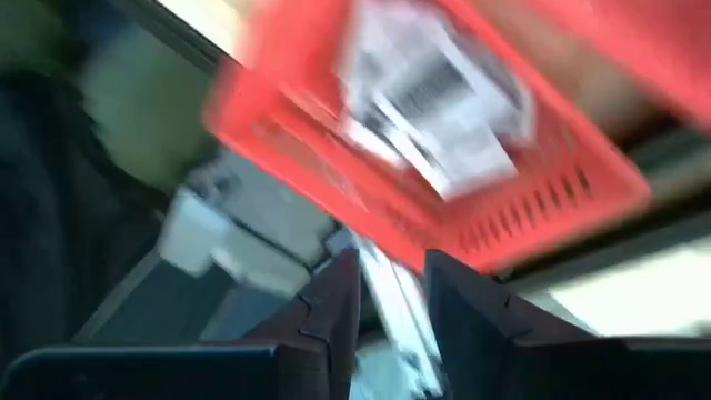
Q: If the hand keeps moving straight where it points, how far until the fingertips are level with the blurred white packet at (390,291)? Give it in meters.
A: around 0.097 meters
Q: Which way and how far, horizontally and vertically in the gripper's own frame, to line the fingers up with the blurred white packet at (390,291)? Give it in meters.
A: right 0.006 meters and down 0.078 meters
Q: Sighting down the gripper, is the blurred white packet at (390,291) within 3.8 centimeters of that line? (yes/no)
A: no
